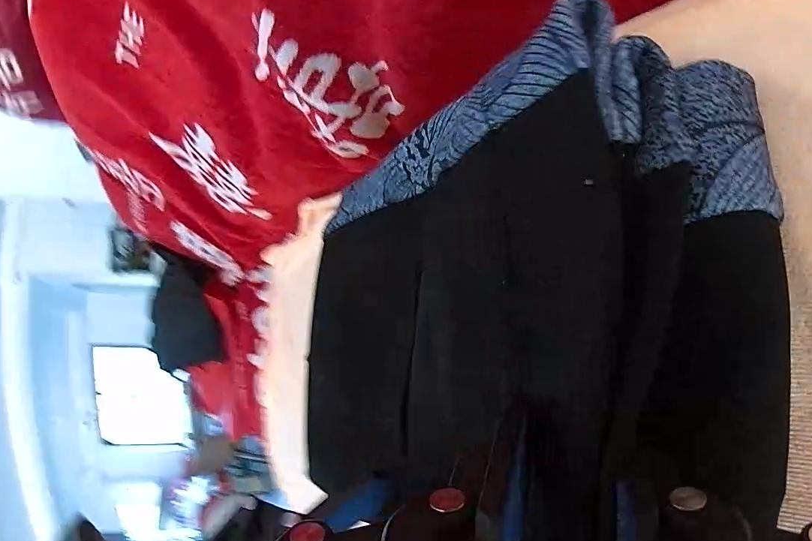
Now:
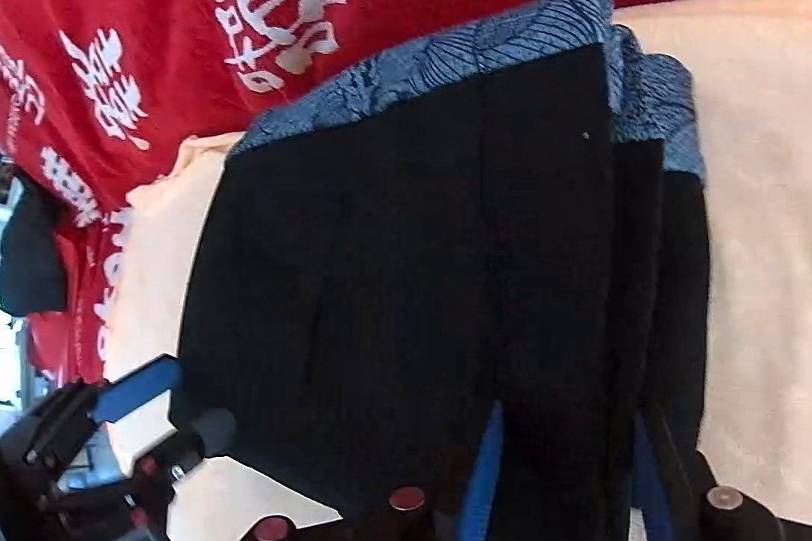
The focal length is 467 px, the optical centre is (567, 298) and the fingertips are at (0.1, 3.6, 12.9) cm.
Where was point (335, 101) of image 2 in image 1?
[399, 176]
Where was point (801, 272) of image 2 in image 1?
out of view
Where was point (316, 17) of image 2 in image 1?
[373, 84]
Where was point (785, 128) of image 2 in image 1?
out of view
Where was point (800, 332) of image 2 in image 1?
out of view
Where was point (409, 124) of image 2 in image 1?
[454, 190]
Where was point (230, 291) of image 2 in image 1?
[339, 356]
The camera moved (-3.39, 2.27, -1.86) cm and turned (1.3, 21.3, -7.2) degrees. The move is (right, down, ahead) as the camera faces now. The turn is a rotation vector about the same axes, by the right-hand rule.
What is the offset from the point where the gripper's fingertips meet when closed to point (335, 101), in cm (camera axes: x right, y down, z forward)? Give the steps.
Same point in image 1: (399, 176)
Lens distortion: too large to triangulate
Estimated depth ≈ 17.9 cm
Right of the camera ≈ -10.5 cm
Down from the camera ≈ -8.9 cm
Offset = (right, down, depth) − fingertips = (-10.5, -8.9, 17.9) − (0.1, 3.6, 12.9) = (-10.6, -12.5, 5.0) cm
If I closed now, would that point be between the fingertips? no
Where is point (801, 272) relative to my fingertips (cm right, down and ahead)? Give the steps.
Same point in image 1: out of view, so can't triangulate
Estimated depth ≈ 15.0 cm
Right of the camera ≈ 8.3 cm
Down from the camera ≈ -1.0 cm
Offset = (right, down, depth) − fingertips = (8.3, -1.0, 15.0) − (0.1, 3.6, 12.9) = (8.2, -4.6, 2.1) cm
If I closed now, would that point be between the fingertips? no
